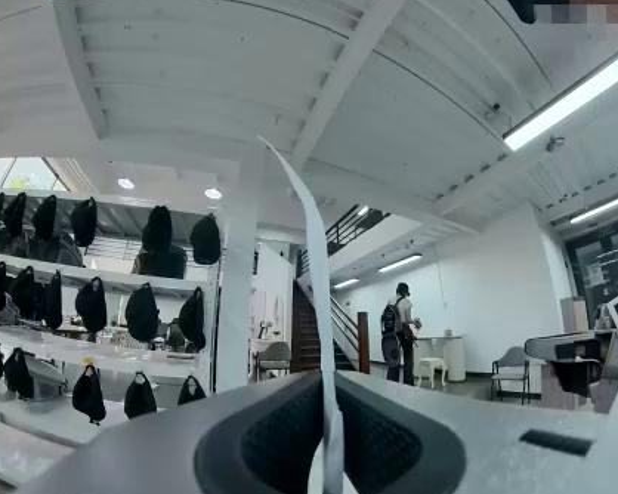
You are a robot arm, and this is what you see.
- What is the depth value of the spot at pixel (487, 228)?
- Depth: 3.03 meters.
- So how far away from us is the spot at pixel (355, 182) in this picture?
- Roughly 2.33 meters.
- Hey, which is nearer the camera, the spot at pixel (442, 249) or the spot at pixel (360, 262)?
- That's the spot at pixel (442, 249).
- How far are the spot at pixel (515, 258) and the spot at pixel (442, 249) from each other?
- The distance is about 1.32 meters.
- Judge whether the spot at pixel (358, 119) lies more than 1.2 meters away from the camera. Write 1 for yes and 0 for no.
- 1
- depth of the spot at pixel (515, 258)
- I'd say 2.56 meters.
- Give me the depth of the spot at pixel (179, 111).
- 1.58 meters, roughly.
